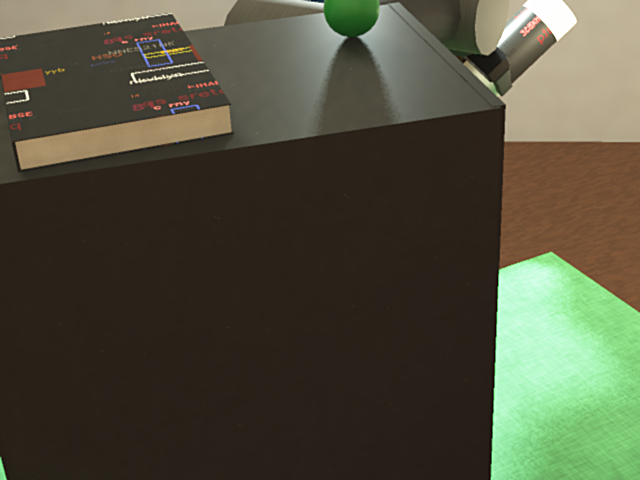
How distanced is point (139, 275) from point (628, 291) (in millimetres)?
2640

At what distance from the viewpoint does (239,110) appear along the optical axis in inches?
33.98

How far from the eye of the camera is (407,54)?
95.3 cm

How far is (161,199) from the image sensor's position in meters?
0.807

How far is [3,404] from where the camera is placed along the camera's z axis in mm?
861

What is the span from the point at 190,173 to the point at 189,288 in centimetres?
10.2

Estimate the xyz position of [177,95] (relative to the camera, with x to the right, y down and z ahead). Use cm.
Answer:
(-11.2, -11.3, 83.1)

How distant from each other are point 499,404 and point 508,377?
2.34 inches

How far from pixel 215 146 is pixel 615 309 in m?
0.931

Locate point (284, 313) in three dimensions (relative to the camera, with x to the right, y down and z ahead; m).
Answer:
(-0.030, 0.061, 0.885)

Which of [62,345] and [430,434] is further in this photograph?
[430,434]

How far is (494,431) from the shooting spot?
4.411 feet

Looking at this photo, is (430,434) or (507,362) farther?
(507,362)

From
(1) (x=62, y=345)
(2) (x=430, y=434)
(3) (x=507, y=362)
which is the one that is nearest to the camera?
(1) (x=62, y=345)

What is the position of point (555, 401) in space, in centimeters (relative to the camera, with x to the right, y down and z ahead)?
(30.8, 21.1, 138.9)

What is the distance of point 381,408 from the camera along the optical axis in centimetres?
96.2

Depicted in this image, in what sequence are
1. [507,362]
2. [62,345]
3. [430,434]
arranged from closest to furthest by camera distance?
1. [62,345]
2. [430,434]
3. [507,362]

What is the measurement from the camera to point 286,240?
0.851m

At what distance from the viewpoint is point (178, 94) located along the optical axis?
0.833m

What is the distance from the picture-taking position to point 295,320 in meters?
0.891

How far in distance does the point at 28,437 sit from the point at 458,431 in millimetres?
391

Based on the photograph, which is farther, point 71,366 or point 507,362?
point 507,362

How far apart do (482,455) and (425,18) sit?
56.0 cm
